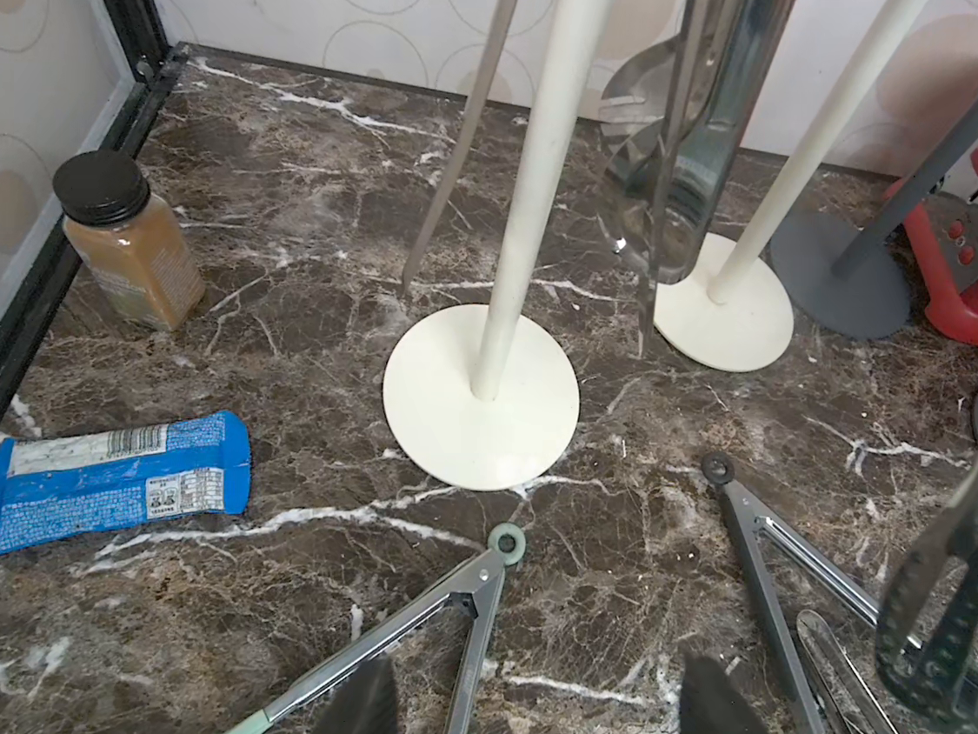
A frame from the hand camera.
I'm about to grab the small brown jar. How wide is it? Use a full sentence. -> The estimated width of the small brown jar is 5.7 centimeters.
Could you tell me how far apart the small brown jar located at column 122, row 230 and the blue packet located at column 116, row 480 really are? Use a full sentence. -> Between the small brown jar located at column 122, row 230 and the blue packet located at column 116, row 480, the distance is 13.2 centimeters.
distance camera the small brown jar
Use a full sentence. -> The estimated depth of the small brown jar from the camera is 32.6 centimeters.
